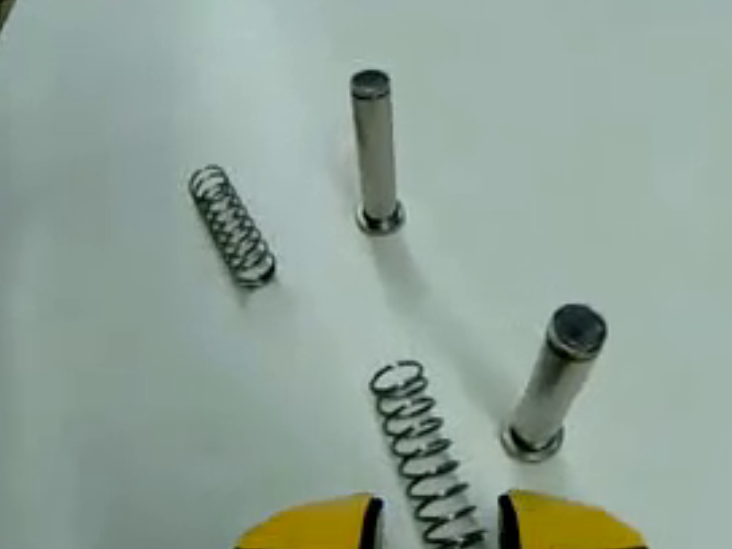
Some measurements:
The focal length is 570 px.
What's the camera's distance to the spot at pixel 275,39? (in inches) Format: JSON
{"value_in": 11.1}

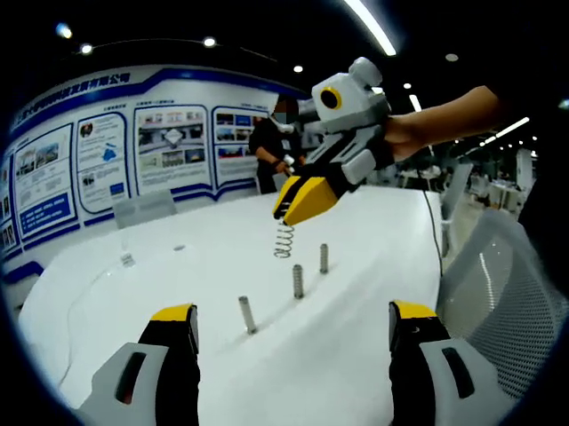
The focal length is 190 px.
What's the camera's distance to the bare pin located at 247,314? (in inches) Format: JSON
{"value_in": 8.0}

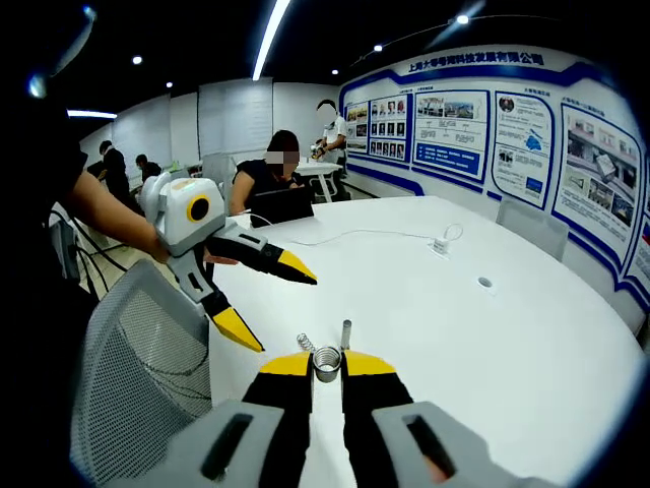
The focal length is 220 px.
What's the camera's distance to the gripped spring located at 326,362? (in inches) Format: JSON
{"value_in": 4.6}

